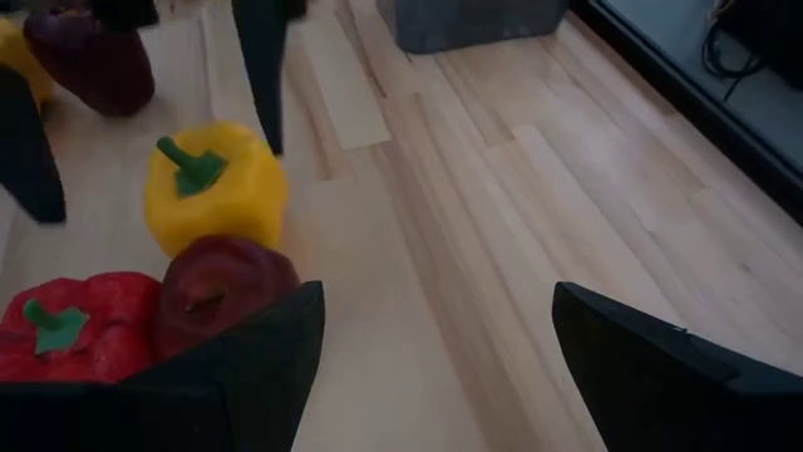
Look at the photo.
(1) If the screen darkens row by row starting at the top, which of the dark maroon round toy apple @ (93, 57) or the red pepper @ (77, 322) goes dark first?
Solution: the dark maroon round toy apple
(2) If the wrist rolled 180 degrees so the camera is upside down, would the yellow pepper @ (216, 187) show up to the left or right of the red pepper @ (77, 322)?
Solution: left
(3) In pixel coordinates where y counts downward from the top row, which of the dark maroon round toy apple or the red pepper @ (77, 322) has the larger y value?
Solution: the red pepper
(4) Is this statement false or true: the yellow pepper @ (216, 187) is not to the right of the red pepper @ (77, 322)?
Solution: false
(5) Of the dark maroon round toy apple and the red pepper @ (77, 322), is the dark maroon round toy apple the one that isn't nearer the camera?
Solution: yes
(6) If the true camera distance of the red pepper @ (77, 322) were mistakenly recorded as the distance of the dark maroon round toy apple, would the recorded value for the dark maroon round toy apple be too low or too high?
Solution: too low
